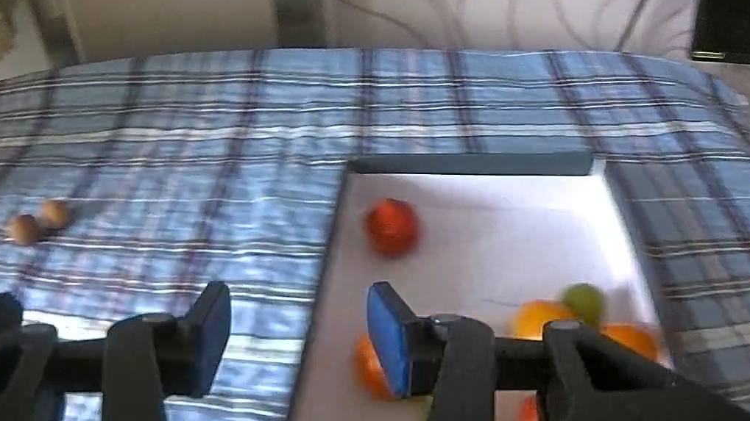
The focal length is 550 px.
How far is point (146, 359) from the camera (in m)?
0.08
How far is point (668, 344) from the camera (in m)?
0.20
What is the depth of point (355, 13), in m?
0.67
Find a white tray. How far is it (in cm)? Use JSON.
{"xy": [503, 242], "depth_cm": 31.6}
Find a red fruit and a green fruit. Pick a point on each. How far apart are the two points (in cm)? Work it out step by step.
Red fruit: at (393, 225), depth ≈ 31.2 cm
Green fruit: at (581, 298), depth ≈ 24.1 cm
Offset across the image ≈ 9.3 cm
Depth offset = 31.2 − 24.1 = 7.1 cm
Distance = √(offset across the image² + depth offset²) = √(9.3² + 7.1²) = 11.7 cm
